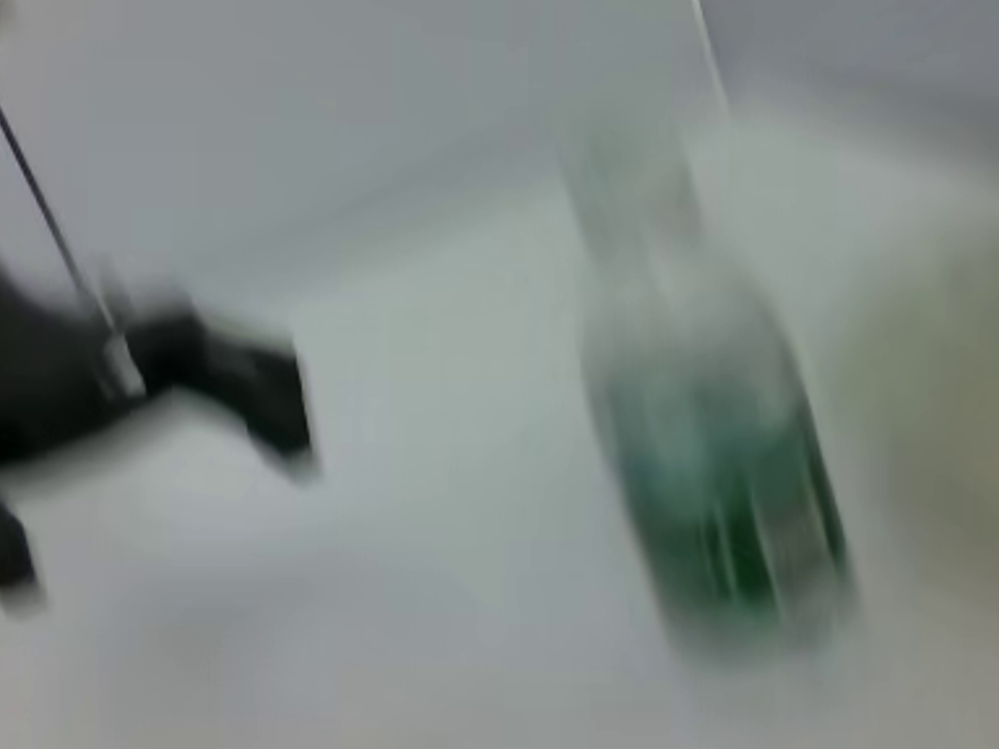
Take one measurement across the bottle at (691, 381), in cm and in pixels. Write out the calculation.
True size: about 5.9 cm
Opposite edges: (588, 410), (792, 354)
Apparent size = sqrt((792 - 588)^2 + (410 - 354)^2) = 212 px
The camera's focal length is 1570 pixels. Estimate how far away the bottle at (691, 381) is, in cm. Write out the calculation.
Distance from the camera = focal length * true size / apparent size = 1570 * 5.9 / 212 = 43.7 cm
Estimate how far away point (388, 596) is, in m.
0.578
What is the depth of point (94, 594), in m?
0.646
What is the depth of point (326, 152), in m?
0.909
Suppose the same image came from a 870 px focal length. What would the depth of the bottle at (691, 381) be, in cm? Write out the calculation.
Distance from the camera = focal length * true size / apparent size = 870 * 5.9 / 212 = 24.2 cm
